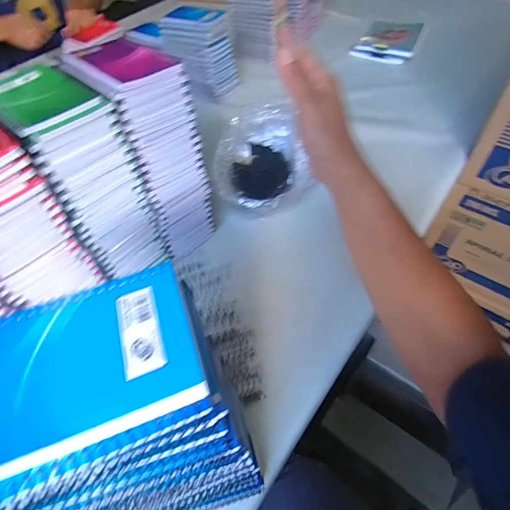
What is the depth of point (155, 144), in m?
0.431
